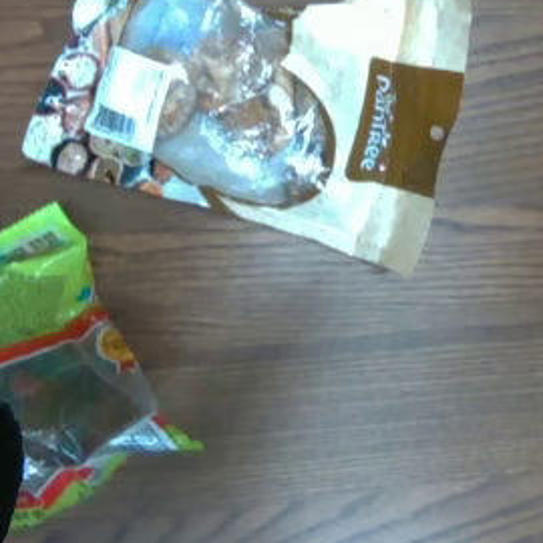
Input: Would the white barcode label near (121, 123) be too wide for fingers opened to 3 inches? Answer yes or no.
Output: no
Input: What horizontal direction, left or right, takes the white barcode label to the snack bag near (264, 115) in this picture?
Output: right
